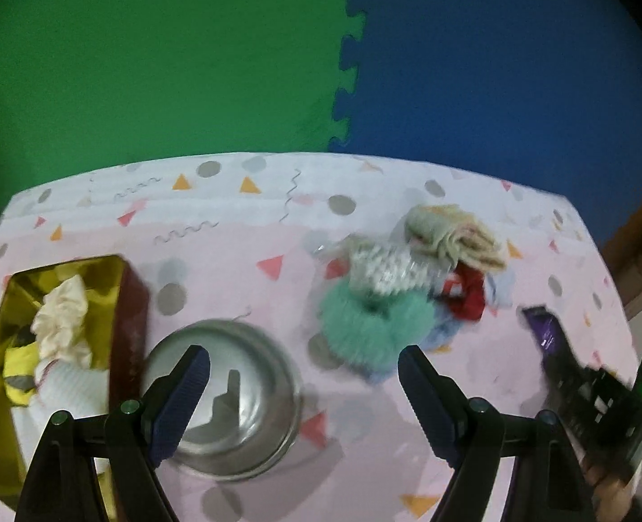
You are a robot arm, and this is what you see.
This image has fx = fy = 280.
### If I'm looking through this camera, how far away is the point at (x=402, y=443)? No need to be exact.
That's 17 cm.

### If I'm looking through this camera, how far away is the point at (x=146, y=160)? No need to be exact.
That's 32 cm.

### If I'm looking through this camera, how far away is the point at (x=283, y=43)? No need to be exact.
That's 24 cm.

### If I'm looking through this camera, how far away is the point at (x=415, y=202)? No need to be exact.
That's 32 cm.

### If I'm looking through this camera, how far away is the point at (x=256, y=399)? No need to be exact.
That's 15 cm.

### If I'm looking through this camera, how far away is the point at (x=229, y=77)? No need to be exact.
That's 27 cm.

